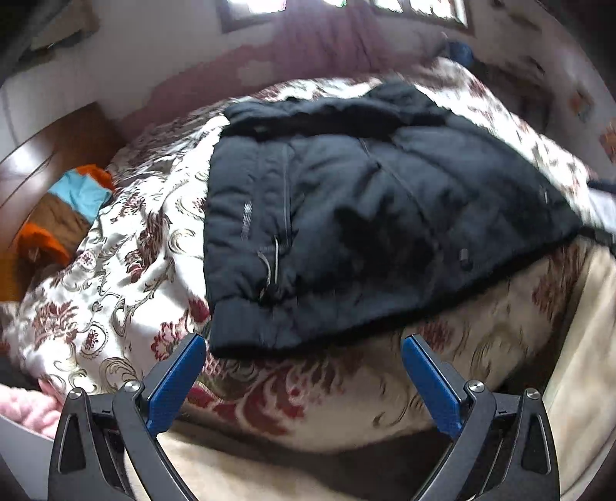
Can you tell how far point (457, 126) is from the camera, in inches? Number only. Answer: 12.9
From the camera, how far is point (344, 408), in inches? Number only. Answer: 6.7
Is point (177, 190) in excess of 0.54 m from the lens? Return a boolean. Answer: False
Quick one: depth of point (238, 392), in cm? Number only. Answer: 16.3
